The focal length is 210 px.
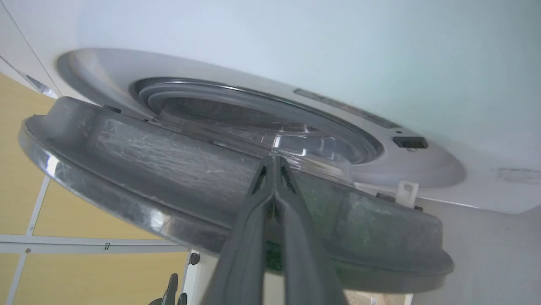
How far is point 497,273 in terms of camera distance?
408mm

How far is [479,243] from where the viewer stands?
44.2cm

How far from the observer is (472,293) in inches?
16.78

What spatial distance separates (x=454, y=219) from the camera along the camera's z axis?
48.3 cm

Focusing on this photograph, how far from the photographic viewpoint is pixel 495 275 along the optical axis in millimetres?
408

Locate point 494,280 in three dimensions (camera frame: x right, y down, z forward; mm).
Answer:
(479, 278, 407)

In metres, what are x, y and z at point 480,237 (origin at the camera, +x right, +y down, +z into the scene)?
(0.475, 0.198, 0.443)

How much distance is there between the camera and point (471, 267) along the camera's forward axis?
0.440 m

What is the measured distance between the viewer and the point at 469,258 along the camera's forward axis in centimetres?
44.6

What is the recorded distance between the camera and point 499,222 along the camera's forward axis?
1.401 ft
